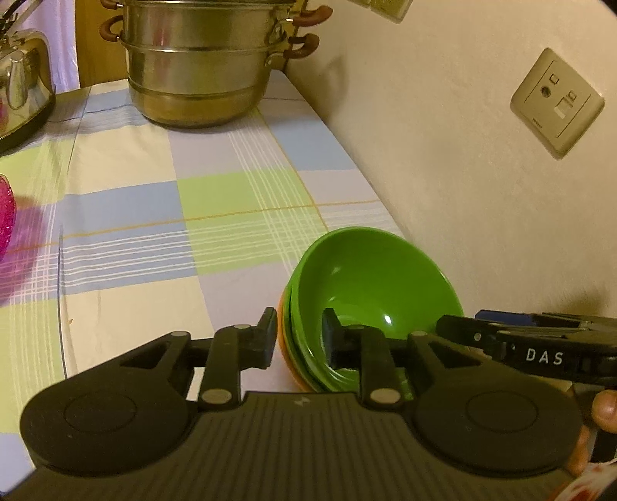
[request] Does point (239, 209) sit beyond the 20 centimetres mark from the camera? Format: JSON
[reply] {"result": true}
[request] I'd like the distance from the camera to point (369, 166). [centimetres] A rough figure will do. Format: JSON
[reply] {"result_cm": 46}
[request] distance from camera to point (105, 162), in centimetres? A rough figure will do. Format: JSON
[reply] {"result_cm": 34}
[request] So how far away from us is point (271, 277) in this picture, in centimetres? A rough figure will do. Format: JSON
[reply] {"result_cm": 32}
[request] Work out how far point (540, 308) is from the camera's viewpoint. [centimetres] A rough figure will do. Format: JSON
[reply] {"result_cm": 23}
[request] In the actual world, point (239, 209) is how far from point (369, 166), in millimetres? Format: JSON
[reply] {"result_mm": 236}
